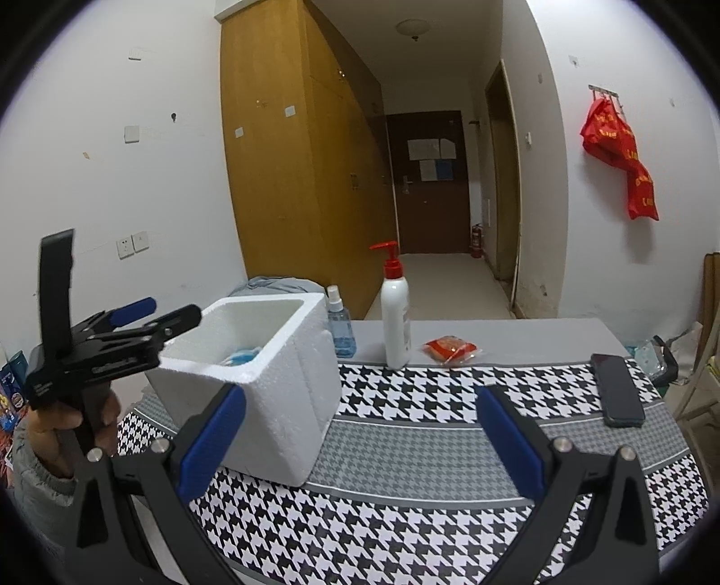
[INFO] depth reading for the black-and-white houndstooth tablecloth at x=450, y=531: 18.7 centimetres
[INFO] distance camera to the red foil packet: 43.2 centimetres
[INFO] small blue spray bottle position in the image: x=340, y=329
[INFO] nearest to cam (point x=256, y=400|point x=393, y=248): Point x=256, y=400
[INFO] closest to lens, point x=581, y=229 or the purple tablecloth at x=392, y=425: Can't see any purple tablecloth
